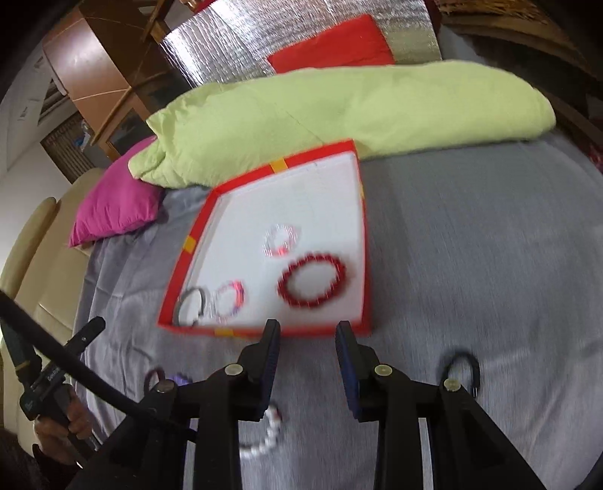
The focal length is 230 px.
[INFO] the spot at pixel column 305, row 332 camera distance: 0.17 meters
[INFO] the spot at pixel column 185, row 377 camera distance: 0.22 meters
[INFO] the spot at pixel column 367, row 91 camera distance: 0.25 meters
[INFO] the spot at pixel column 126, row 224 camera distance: 0.47 meters
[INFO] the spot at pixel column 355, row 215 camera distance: 0.24 meters
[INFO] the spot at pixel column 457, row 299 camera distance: 0.15 meters
